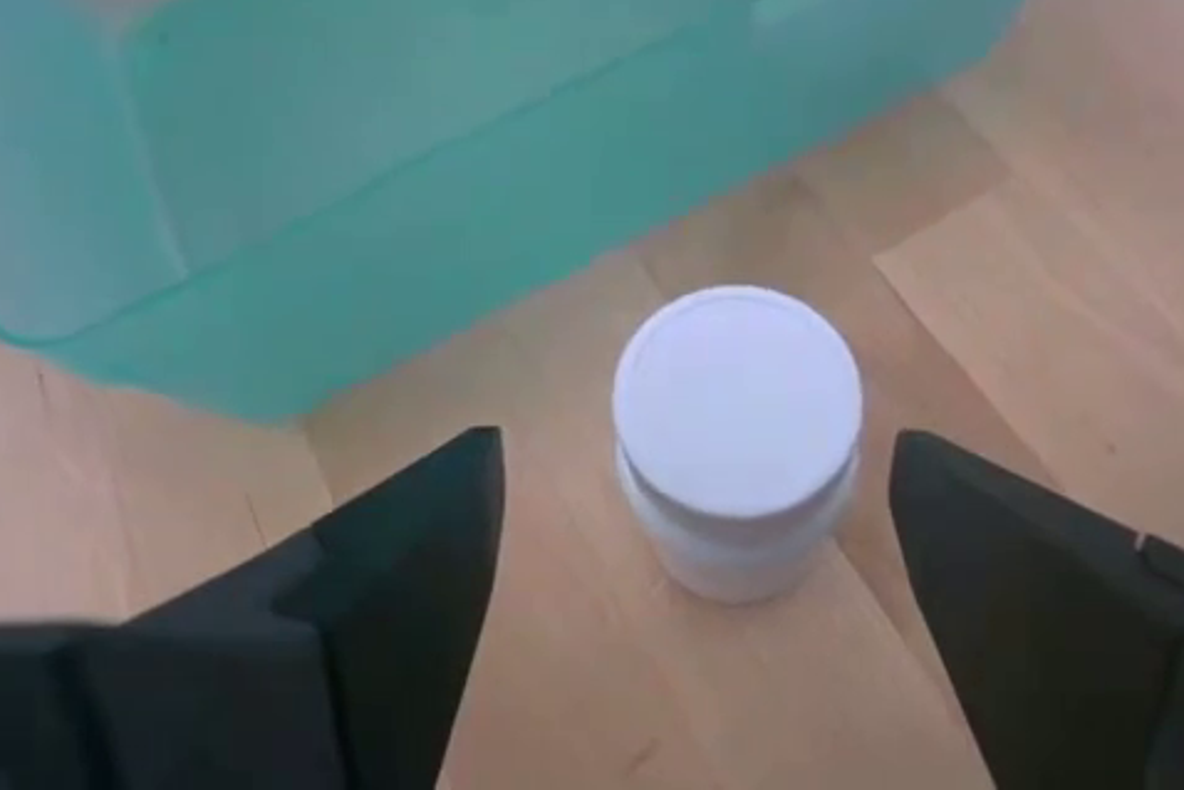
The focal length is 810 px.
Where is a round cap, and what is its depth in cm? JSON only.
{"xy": [736, 390], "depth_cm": 11.2}
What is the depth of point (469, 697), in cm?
16.4
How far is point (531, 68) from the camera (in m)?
0.237
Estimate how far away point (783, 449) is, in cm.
10.7
